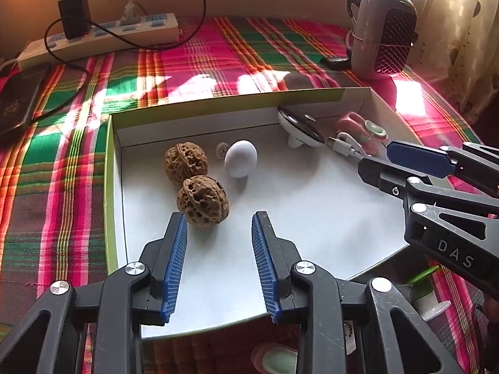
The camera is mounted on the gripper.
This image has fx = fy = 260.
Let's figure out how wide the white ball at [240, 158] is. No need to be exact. Approx. 23 mm
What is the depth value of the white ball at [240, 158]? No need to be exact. Approx. 167 mm
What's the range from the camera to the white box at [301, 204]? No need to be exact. Approx. 169 mm
